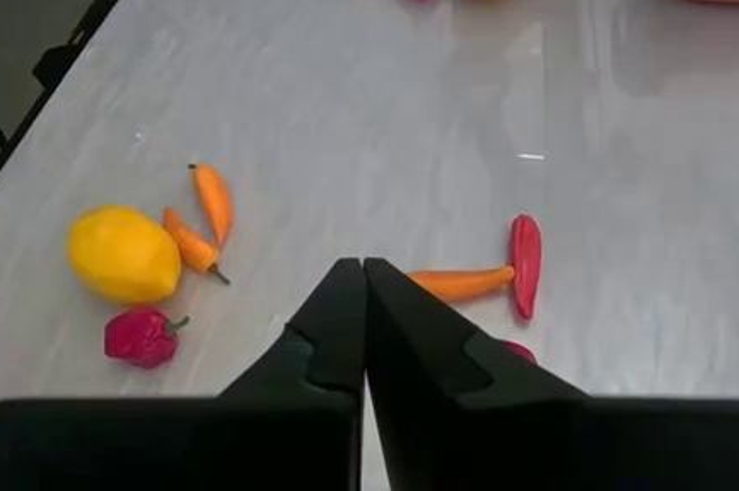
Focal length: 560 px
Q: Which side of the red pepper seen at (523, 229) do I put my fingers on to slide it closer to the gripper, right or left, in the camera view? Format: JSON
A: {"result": "right"}
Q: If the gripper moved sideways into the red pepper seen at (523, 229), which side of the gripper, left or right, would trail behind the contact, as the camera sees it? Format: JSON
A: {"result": "left"}
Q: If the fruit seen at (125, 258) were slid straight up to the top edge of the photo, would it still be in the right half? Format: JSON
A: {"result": "no"}
